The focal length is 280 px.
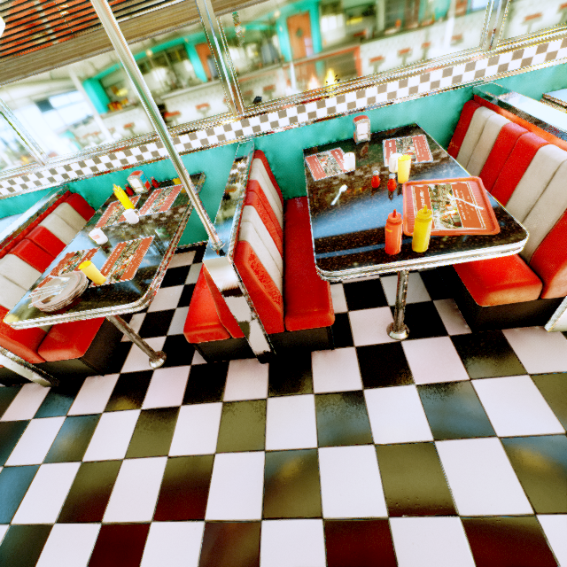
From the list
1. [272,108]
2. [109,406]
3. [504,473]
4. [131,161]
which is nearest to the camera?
[504,473]

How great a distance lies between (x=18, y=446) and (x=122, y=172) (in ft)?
8.16

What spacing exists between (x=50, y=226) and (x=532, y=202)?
3.76 meters

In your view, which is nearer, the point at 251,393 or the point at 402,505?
the point at 402,505

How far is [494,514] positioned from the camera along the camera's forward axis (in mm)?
1363

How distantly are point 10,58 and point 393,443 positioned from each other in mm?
3859

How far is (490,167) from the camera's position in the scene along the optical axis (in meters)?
2.07

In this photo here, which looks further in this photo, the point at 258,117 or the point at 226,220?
the point at 258,117

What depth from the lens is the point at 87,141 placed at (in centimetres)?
265

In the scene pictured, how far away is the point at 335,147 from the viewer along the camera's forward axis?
251cm

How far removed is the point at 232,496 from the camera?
1650 mm

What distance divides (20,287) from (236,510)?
90.9 inches

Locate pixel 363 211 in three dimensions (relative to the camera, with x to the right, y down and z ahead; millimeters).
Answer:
(495, -446, 1750)

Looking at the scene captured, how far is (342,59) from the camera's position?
2.21m

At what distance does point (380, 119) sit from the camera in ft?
8.13

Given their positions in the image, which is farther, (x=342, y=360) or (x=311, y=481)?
(x=342, y=360)

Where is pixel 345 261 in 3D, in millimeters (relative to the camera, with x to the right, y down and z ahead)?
(321, -113, 1478)

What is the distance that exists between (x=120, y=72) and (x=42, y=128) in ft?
3.19

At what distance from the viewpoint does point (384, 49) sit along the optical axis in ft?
7.11

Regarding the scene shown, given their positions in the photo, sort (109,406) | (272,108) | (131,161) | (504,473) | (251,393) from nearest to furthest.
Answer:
(504,473) → (251,393) → (109,406) → (272,108) → (131,161)

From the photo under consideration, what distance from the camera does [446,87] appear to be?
229cm

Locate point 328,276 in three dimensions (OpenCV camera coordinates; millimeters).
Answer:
(233, -35, 1479)

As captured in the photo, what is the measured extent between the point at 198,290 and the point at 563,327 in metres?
2.56
